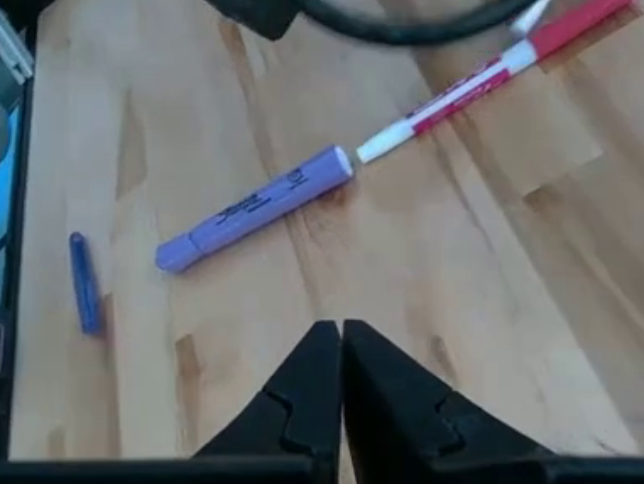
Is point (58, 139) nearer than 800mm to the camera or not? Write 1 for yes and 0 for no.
1
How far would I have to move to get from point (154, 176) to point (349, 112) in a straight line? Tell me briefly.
Best guess: 145mm.
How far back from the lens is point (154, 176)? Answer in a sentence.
The depth is 361mm.
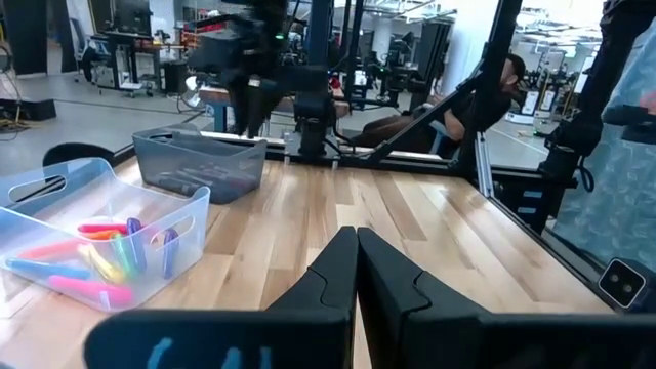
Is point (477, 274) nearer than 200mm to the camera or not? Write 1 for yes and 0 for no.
0
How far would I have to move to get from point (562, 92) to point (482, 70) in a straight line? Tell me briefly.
Best guess: 3421mm.
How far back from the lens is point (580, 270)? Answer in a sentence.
The depth is 448mm.
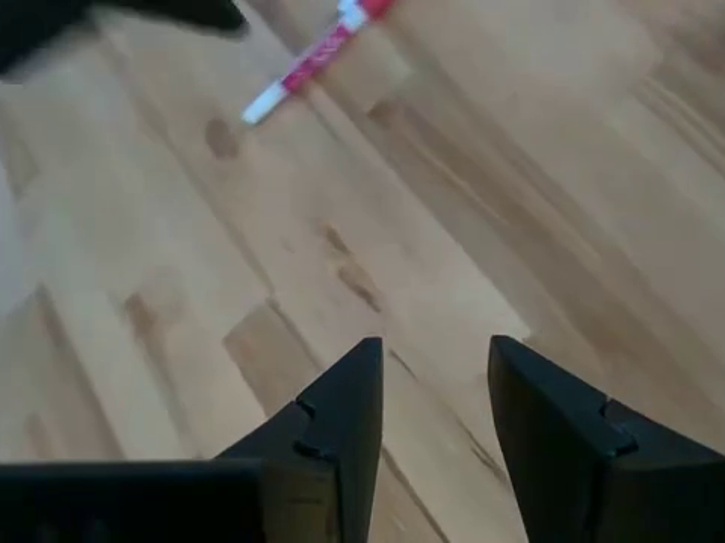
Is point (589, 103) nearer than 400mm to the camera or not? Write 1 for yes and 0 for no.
1
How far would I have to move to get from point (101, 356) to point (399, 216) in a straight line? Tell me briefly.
Best guess: 203mm.
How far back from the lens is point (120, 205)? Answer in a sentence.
The depth is 321mm.
